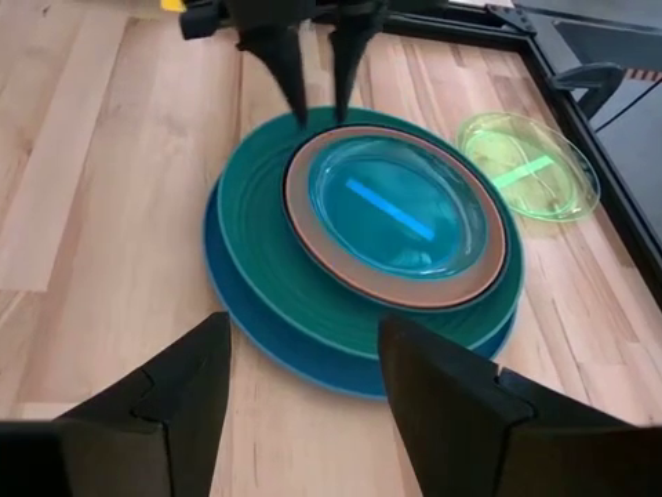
[request] distance from fingertips to the tan plate seen at (306,221)? Give it in m.
[reply] Approximately 0.232 metres.
[request] Is the cyan plate seen at (403,207) rightward of where the gripper currently is?
[reply] Yes.
[request] How far forward of the tool tip is the cyan plate seen at (403,207), along the tool axis? Give it in m.
[reply] Approximately 0.275 metres.
